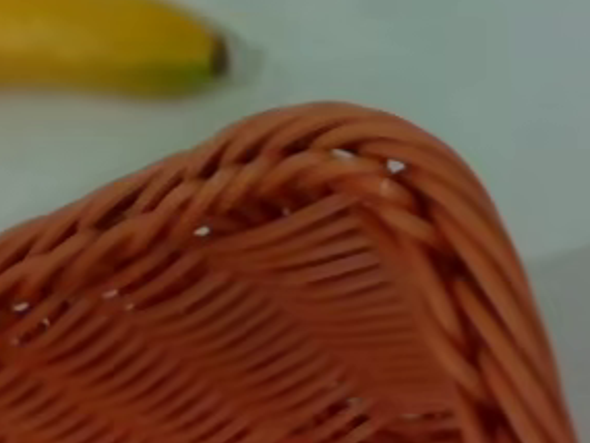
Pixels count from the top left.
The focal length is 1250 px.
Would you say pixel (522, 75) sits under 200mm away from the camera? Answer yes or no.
No.
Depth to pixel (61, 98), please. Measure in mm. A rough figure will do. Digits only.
410
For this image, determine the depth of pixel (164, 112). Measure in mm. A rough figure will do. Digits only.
395
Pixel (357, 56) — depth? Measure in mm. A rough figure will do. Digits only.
382
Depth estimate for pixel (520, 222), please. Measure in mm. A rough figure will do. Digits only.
347
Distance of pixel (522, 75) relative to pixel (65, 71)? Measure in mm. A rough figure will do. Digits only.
136
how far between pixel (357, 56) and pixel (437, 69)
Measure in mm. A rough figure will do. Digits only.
26
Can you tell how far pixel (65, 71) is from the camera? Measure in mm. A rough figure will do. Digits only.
374
